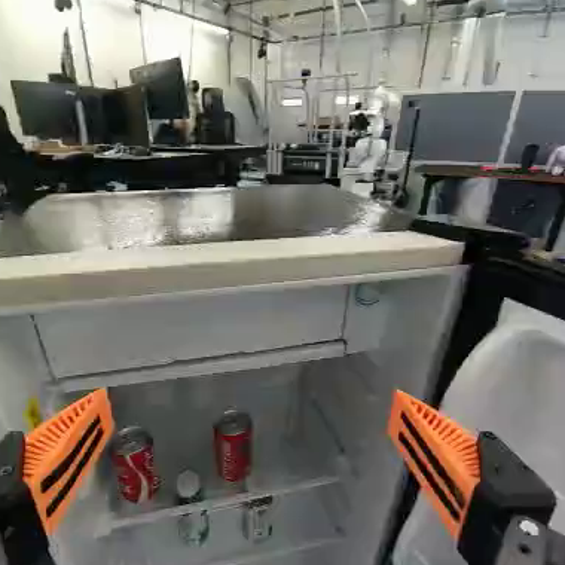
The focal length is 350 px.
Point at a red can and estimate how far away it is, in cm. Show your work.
Pixel: (133, 449)
Endpoints: (128, 426), (140, 501)
Apparent span = sqrt((140 - 128)**2 + (501 - 426)**2) = 76 px
Actual span ~ 11.2 cm
Distance from the camera = focal length * actual span / apparent span = 350 * 11.2 / 76 = 51.6 cm
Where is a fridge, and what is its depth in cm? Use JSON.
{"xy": [287, 305], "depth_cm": 39.9}
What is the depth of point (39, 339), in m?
0.35
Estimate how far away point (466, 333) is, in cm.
33.1
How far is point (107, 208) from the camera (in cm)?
43.5
